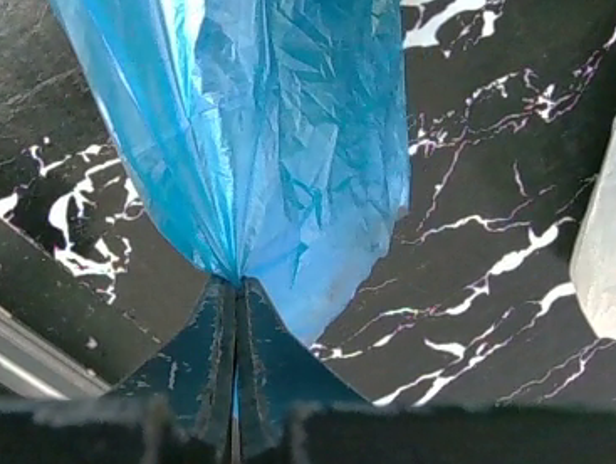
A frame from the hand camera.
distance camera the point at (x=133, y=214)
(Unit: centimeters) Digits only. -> 20.6
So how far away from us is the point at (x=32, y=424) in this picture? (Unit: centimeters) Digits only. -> 3.3
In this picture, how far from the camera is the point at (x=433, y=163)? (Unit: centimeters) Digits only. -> 22.4
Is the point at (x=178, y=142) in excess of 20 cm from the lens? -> no
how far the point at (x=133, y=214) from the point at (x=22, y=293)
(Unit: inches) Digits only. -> 2.2
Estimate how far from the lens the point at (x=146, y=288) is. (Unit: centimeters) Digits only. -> 22.5
